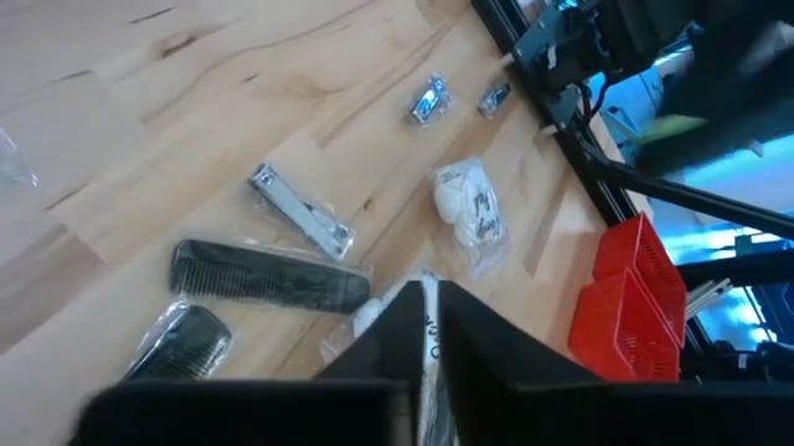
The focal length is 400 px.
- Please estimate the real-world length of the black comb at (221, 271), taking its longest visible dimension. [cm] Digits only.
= 12.5
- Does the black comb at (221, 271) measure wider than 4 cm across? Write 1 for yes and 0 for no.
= 0
